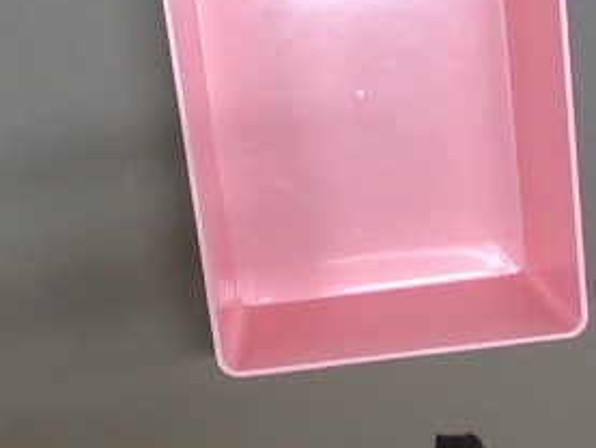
Pixel (22, 210) is at a depth of 62.3 centimetres.
Measured point to point, pixel (235, 205) and pixel (392, 1) are 18.9 centimetres apart.
The 3D distance between pixel (517, 98) and pixel (409, 186) comes to 10.0 centimetres.
From where the picture was taken, pixel (392, 1) is about 58.9 centimetres away.
From the viewpoint of this photo, pixel (377, 74) is 60.3 centimetres away.
A string stretched from pixel (22, 210) to pixel (377, 74) would measure 28.5 centimetres.
